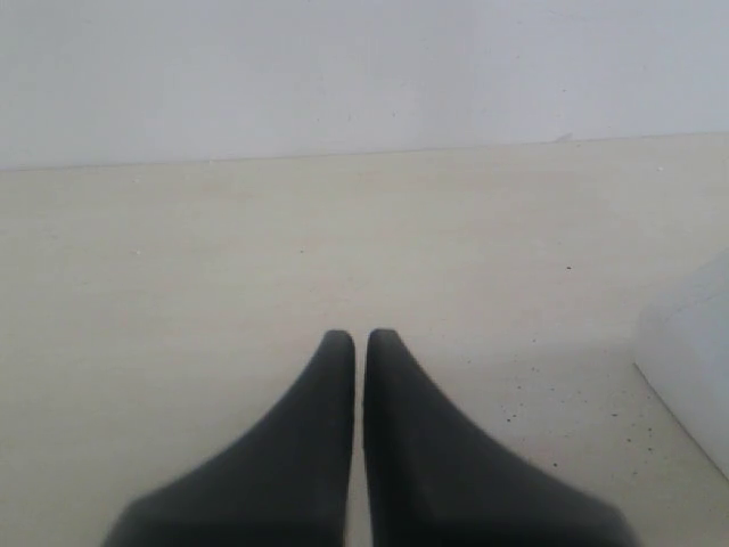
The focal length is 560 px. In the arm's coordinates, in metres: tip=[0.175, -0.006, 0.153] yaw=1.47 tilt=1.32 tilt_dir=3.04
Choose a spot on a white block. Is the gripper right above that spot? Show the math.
White block: pixel (681, 344)
Where the gripper would land: below the picture
Error right in the picture ≈ 0.171 m
Error up in the picture ≈ 0.142 m
Picture right, in the arm's axes = (cos(yaw), sin(yaw)) = (cos(1.47), sin(1.47)) = (0.101, 0.995)
Picture up, in the arm's axes = (-sin(yaw), cos(yaw)) = (-0.995, 0.101)
Move = error right · picture right + error up · picture up = 0.171 · (0.101, 0.995) + 0.142 · (-0.995, 0.101) = (-0.124, 0.184) m
New position = tip + move = (0.175, -0.006) + (-0.124, 0.184) = (0.051, 0.178) m
Length of the move = √((-0.124)² + 0.184²) = 0.222 m
Lined up (within 0.02 m)? 0.222 ≥ 0.02, so no
